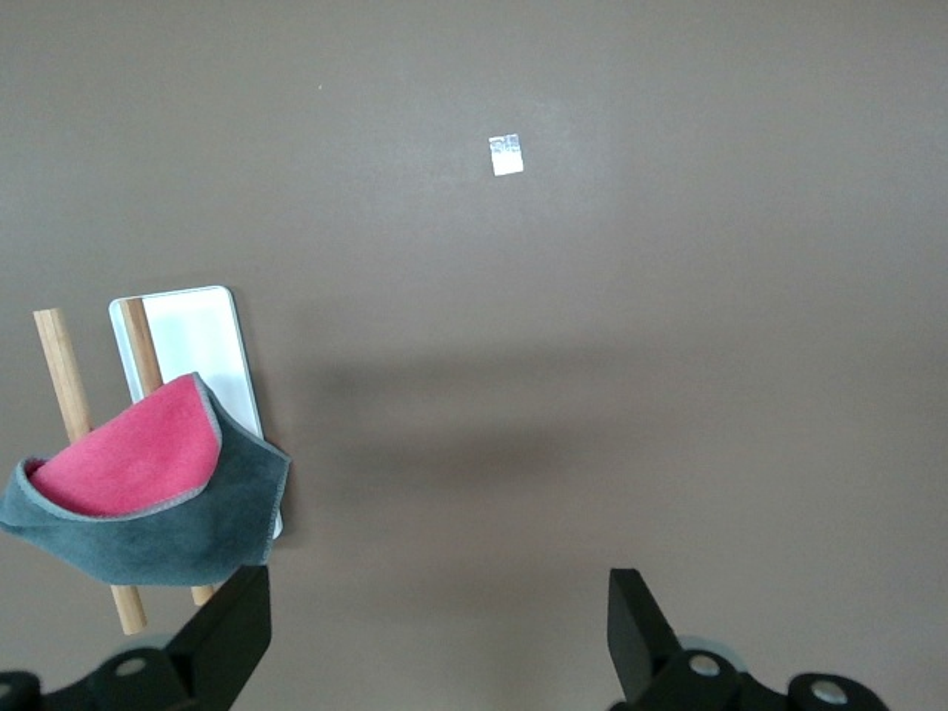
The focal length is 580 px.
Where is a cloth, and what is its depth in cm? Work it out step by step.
Position in the image: (150, 496)
Endpoints: (107, 423), (193, 584)
Apparent span = √((193 − 107)² + (584 − 423)²) = 183 px
True span ≈ 13.8 cm
Distance from the camera = focal length × true span / apparent span = 580 × 13.8 / 183 = 43.7 cm
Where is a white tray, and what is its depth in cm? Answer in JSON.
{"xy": [185, 334], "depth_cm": 50.5}
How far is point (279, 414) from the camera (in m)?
0.524
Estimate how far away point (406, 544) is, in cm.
55.1
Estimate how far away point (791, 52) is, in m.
0.464
